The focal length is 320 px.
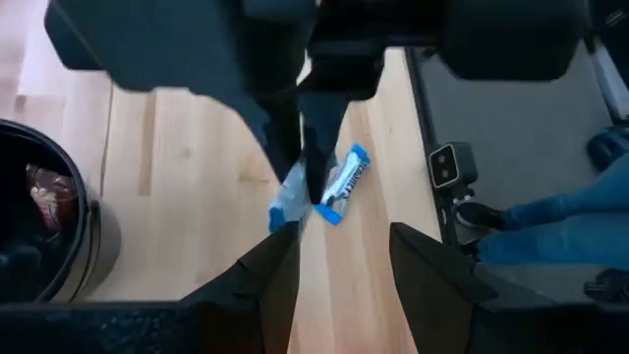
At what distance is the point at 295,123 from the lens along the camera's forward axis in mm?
164

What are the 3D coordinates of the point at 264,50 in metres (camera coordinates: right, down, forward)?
(-0.010, -0.026, 0.063)

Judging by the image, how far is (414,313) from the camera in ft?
0.280

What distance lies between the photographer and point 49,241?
0.289 meters

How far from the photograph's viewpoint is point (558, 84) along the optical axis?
5.581 feet

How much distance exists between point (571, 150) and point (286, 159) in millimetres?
1931

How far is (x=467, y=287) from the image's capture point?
0.063 metres

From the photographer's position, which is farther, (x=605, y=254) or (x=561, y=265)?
(x=561, y=265)

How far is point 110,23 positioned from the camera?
2.42 inches

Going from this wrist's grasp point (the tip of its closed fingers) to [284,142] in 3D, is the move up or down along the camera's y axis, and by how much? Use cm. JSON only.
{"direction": "up", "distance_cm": 3.7}

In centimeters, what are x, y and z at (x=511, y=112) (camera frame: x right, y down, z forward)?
(96.7, -33.6, 157.3)

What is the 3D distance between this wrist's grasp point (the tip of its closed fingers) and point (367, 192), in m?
0.267

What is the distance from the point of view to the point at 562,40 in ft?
0.277

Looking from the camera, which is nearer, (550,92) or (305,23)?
(305,23)

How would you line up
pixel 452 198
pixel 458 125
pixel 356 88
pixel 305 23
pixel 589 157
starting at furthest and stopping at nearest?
pixel 589 157 → pixel 458 125 → pixel 452 198 → pixel 356 88 → pixel 305 23

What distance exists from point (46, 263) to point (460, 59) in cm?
36.2

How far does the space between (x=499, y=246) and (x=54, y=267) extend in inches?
48.64

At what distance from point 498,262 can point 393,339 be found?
1.033m

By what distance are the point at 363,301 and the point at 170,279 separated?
19.4 centimetres

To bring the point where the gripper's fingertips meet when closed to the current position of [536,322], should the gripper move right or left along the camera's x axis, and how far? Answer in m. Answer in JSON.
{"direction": "right", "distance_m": 0.021}

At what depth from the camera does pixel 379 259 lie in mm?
352

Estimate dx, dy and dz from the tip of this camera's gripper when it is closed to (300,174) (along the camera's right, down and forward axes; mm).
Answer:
(-18, -22, 42)

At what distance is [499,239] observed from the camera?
1.138m

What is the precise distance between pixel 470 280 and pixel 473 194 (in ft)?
1.091

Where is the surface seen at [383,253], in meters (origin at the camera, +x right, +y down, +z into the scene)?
(0.074, 0.082, 0.355)

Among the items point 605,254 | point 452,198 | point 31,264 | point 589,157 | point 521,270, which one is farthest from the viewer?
point 589,157

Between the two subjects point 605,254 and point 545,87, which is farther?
point 545,87
